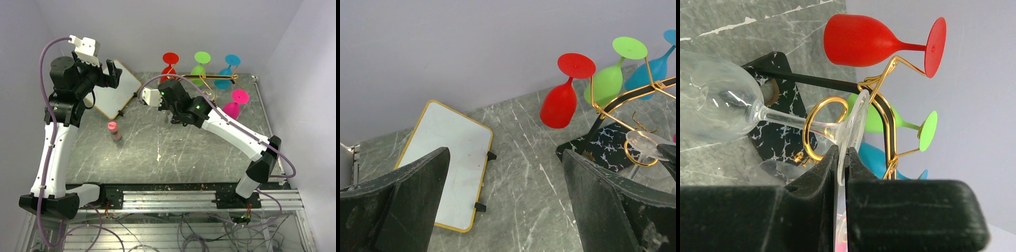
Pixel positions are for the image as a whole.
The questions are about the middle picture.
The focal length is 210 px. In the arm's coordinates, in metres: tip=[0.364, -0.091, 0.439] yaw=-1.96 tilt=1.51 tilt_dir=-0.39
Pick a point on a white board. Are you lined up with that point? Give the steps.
White board: pixel (461, 158)
Spot straight below the gripper: (509, 241)
Error right in the image: about -0.126 m
Error up in the image: about 0.184 m
Image right, in the arm's axes = (cos(yaw), sin(yaw)) = (cos(-1.96), sin(-1.96)) = (-0.379, -0.925)
Image up, in the arm's axes = (-sin(yaw), cos(yaw)) = (0.925, -0.379)
Move = error right * image right + error up * image up = -0.126 * (-0.379, -0.925) + 0.184 * (0.925, -0.379) = (0.218, 0.047) m
Goal = tip + move = (0.364, -0.091) + (0.218, 0.047) = (0.582, -0.044) m
Distance to move = sqrt(0.218^2 + 0.047^2) = 0.223 m
Lined up (within 0.02 m)? 0.223 >= 0.02, so no
